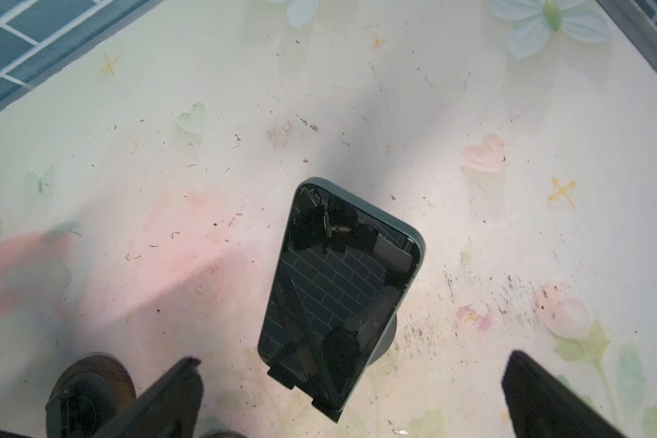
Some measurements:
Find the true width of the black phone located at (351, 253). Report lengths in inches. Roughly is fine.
I'd estimate 3 in.

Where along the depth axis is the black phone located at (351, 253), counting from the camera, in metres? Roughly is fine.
Around 0.15 m.

